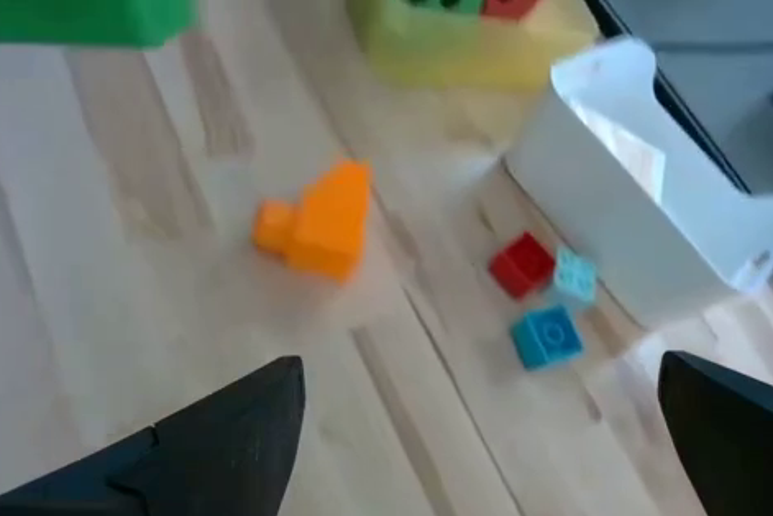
remaining stroke from the gripper tips to the dice at pixel (573, 288) ... 0.24 m.
tool tip to the blue brick at pixel (548, 342) along axis ... 0.20 m.
the dice at pixel (573, 288) left-right relation to gripper ... Right.
lateral move to align with the blue brick at pixel (548, 342) ... 0.05 m right.
